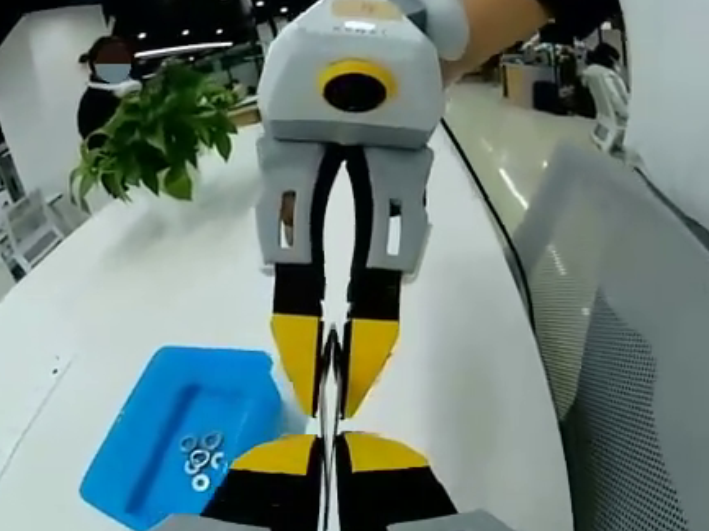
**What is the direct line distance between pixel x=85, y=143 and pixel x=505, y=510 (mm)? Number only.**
881

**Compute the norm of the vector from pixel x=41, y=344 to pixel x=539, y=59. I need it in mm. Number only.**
6035

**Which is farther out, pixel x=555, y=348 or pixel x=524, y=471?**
pixel x=555, y=348

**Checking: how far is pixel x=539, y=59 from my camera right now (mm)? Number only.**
4104

